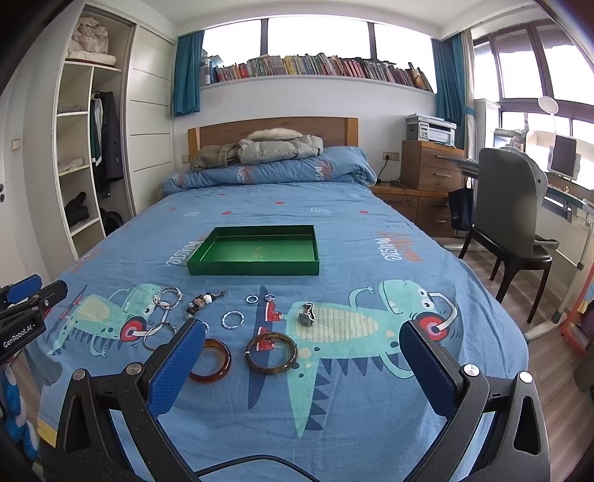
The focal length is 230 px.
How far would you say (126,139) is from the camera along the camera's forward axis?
117.0 centimetres

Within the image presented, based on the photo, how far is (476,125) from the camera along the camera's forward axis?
56.46 inches

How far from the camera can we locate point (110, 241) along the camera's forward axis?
2.383 feet

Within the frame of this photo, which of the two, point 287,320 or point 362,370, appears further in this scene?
point 287,320

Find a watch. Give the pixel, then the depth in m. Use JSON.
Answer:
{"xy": [306, 316], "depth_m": 0.369}

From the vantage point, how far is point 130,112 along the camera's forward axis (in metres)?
1.127

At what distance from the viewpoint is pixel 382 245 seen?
620 mm

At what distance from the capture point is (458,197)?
1.510 metres

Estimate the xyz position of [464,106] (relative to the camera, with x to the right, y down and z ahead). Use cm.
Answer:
(153.3, -139.5, 141.9)

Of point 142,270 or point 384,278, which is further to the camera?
point 142,270

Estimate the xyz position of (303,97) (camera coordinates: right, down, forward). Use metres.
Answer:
(0.012, -1.398, 1.716)

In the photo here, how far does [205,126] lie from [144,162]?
663mm

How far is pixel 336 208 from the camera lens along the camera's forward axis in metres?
0.982

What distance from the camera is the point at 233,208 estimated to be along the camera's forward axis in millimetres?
993

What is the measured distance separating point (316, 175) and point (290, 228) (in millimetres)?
973

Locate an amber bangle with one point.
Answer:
[226,359]

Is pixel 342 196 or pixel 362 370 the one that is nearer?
pixel 362 370

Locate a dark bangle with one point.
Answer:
(273, 370)

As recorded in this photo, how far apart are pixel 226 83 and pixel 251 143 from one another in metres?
0.872

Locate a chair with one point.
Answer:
(516, 207)

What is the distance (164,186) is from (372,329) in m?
1.743

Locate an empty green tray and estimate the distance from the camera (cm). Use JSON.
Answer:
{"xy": [254, 267], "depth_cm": 48.1}
